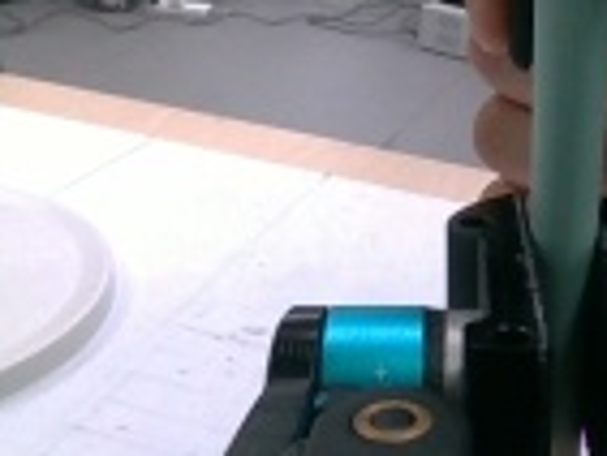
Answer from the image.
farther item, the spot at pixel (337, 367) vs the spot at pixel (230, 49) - The spot at pixel (230, 49)
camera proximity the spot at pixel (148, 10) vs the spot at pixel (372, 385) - The spot at pixel (372, 385)
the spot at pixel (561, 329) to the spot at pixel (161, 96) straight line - 259.1 cm
